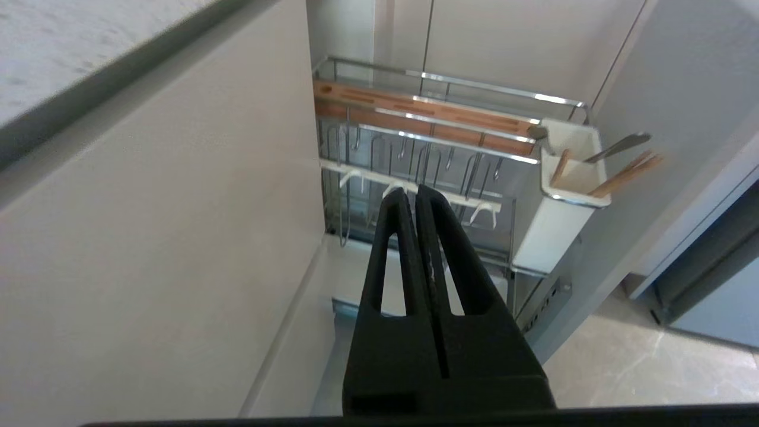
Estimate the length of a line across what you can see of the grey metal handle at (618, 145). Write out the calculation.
True size ≈ 8.2 cm
Edges: (584, 160), (649, 133)
Size in the image = √((649 - 584)² + (160 - 133)²) = 70 px
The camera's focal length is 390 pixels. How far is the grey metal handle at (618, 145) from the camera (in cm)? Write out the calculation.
Distance from the camera = focal length · true size / size in the image = 390 · 8.2 / 70 = 45.7 cm
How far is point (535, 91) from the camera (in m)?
0.72
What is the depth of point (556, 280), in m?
0.64
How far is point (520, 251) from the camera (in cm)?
55.4
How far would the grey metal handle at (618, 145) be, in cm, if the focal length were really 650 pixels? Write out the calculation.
Distance from the camera = focal length · true size / size in the image = 650 · 8.2 / 70 = 76.1 cm
